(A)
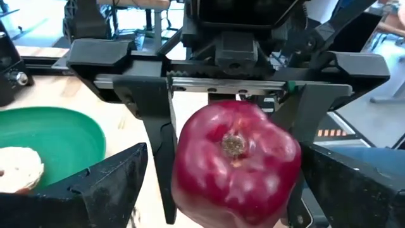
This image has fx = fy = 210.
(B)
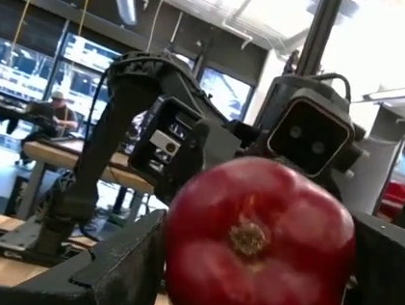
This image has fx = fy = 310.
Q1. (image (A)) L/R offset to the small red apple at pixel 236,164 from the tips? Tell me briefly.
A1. Roughly 0.3 centimeters right.

